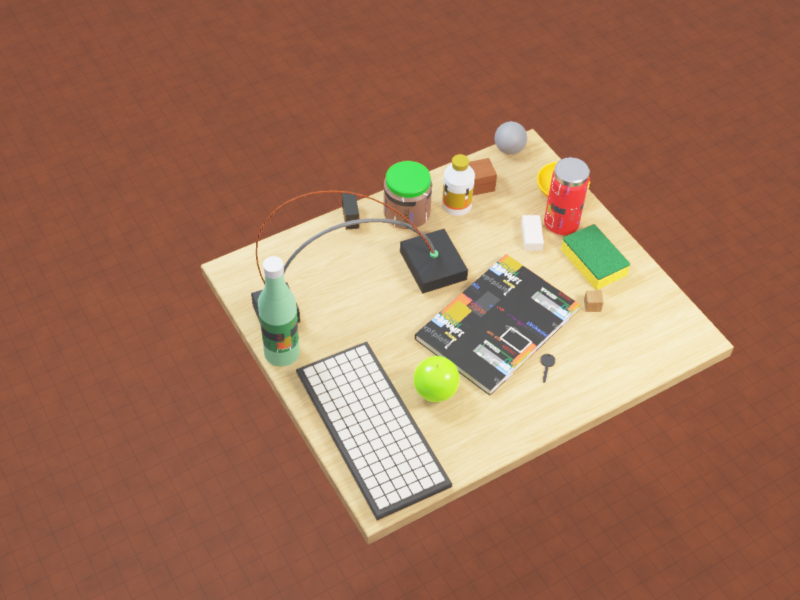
**What is the depth value of the sponge at x=595, y=256? A rough figure will do.**
7 feet.

**How far back from the lens is the bottle at x=458, y=186? A rough figure will do.**
7 feet.

**Is the camera more than 3 feet away from the block at x=593, y=301? True or false?**
True.

**From the viewpoint of this shot, is the jar at x=408, y=193 under 3.1 feet away? True or false?**
False.

**What depth would a depth sensor at the camera report for the spot at pixel x=407, y=255? A rough figure will do.**
7 feet.

**Which is the more distant of the spot at pixel x=569, y=584 and the spot at pixel x=294, y=355?**
The spot at pixel x=569, y=584.

